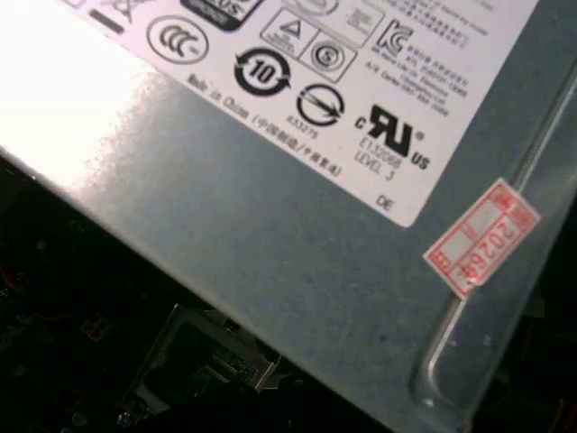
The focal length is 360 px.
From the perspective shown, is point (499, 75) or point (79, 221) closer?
point (499, 75)

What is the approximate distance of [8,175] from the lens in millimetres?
152

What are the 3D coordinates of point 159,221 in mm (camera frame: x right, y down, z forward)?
(-14, 0, 38)

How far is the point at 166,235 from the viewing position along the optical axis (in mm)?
38

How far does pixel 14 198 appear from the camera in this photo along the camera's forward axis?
0.492 ft

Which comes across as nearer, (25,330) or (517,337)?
(25,330)

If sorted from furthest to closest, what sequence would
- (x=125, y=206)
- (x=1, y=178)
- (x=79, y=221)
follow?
(x=79, y=221) > (x=1, y=178) > (x=125, y=206)

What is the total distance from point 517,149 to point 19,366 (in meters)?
0.20

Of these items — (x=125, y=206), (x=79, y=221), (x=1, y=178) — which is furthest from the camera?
(x=79, y=221)

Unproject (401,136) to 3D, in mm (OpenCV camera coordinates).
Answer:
(14, -10, 43)

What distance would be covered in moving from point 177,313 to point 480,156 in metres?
0.16

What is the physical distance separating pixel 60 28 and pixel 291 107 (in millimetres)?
29

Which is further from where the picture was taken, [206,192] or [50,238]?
[50,238]

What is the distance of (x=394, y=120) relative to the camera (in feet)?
0.14

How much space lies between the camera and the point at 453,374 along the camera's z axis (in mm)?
37

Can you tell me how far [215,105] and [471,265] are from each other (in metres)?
0.04

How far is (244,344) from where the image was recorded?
0.557 feet

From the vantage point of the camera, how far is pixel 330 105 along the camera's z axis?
0.04 meters

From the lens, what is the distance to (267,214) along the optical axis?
3.9cm

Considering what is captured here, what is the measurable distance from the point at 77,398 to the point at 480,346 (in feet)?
0.57

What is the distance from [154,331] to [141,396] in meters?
0.03

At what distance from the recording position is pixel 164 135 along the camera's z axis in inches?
1.59

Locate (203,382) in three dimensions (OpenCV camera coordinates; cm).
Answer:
(-4.0, 7.5, 16.5)
